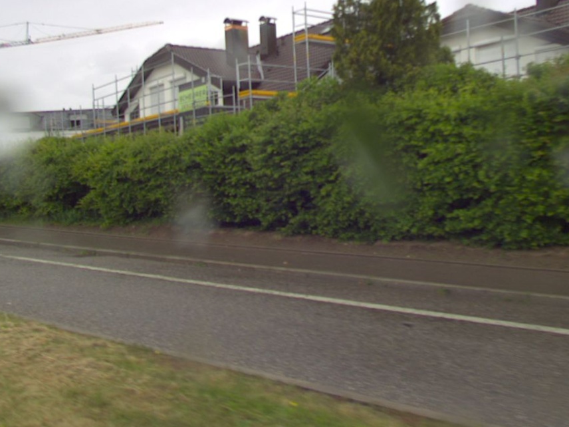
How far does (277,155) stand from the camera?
512 inches

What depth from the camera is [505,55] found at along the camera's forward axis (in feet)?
66.3

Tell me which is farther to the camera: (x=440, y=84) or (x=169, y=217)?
(x=169, y=217)

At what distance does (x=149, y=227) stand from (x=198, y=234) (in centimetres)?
175

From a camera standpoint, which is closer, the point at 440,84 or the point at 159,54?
the point at 440,84

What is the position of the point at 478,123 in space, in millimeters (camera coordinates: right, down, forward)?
(3044, -1390, 10552)

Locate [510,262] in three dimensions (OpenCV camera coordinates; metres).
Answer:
(3.36, 0.69, 10.08)

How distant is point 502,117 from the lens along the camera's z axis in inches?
400

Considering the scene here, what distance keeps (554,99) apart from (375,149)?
121 inches

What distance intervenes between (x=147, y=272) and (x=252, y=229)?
4666mm

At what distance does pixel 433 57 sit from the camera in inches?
534

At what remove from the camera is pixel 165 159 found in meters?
14.9

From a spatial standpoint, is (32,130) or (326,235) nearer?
(326,235)

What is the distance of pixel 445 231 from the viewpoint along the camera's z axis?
1128cm

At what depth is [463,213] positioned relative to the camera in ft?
37.3

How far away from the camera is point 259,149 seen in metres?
13.1

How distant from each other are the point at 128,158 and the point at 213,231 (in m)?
3.27

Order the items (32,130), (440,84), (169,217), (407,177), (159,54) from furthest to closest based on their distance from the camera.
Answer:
(32,130) → (159,54) → (169,217) → (440,84) → (407,177)

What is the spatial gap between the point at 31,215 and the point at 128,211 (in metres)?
5.55

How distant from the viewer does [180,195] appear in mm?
14769

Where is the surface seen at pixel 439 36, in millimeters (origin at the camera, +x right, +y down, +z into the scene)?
(3238, -3612, 13915)

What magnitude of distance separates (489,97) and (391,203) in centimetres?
235

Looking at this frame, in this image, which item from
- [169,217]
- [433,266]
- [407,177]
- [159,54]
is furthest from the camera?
[159,54]
